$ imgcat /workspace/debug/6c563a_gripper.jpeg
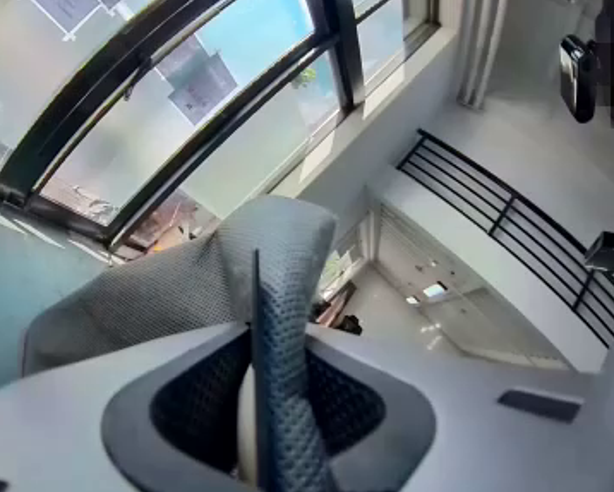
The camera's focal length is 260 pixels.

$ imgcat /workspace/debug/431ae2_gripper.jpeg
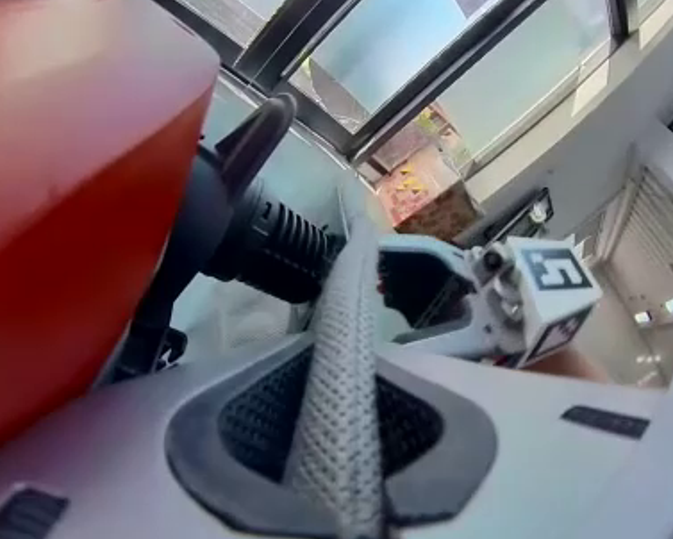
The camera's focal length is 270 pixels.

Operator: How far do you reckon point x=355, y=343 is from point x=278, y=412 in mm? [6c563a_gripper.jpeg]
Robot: 34 mm
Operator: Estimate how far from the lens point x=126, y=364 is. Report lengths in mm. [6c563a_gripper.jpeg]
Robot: 63 mm
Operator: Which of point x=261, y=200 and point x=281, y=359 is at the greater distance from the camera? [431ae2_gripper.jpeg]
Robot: point x=261, y=200
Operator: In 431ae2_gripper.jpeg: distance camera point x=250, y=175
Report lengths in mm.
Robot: 102 mm
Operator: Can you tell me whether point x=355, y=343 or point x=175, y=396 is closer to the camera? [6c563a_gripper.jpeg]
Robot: point x=175, y=396
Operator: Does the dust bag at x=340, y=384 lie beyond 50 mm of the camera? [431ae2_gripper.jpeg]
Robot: yes
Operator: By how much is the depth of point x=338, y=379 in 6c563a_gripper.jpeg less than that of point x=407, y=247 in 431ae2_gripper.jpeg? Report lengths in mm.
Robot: 126 mm
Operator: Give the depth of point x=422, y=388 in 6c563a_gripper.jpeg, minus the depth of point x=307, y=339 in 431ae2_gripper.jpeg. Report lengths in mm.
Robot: -34 mm
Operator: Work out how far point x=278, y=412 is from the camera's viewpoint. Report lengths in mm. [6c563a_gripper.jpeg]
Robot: 79 mm
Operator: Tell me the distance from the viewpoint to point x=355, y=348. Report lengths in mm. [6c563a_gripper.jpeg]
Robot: 87 mm
